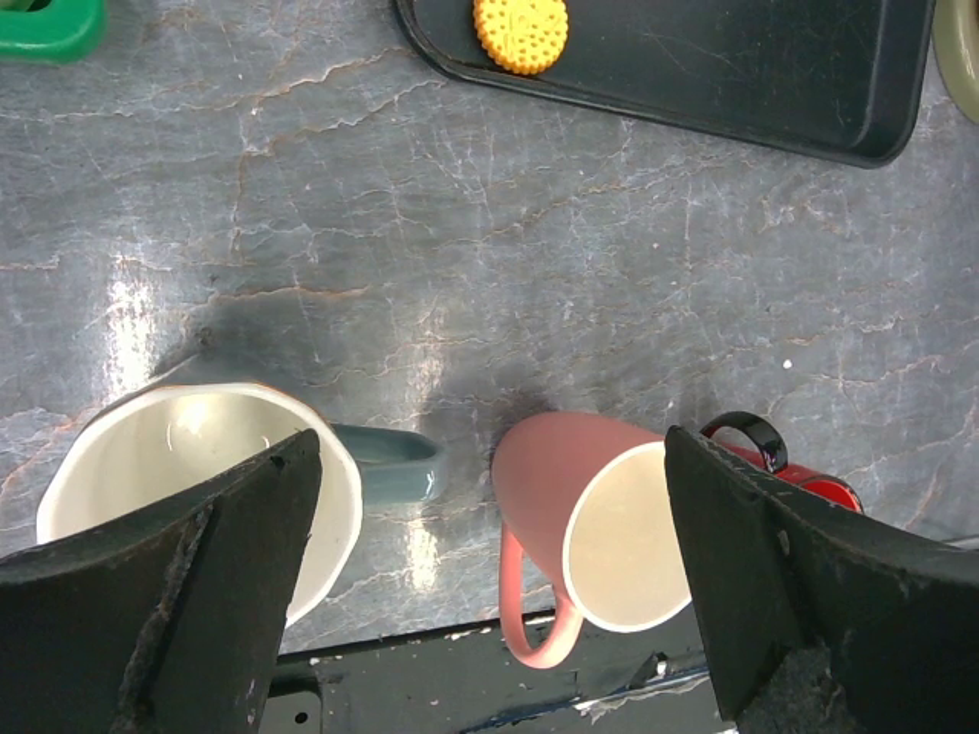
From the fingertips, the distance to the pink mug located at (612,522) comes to 16.1 cm.
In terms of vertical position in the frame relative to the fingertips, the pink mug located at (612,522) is further down.
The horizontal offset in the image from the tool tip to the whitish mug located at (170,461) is 14.3 cm to the left.
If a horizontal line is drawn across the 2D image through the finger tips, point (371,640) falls below it.
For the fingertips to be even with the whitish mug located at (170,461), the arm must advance 5.9 cm.
